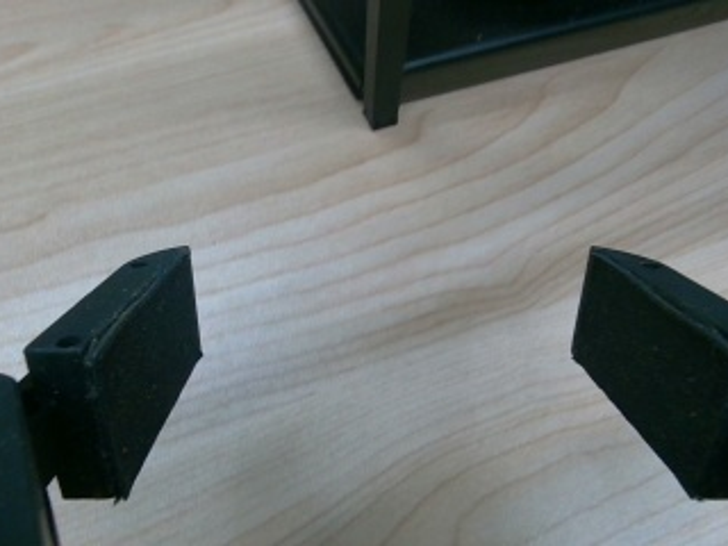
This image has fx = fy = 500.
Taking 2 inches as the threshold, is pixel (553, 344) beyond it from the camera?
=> yes
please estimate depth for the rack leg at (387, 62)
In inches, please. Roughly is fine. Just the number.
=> 6
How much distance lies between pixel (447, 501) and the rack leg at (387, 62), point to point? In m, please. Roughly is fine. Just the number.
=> 0.13
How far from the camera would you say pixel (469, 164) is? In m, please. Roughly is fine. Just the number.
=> 0.17
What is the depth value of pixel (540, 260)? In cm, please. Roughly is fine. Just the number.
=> 15
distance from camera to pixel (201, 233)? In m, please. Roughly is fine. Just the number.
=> 0.15
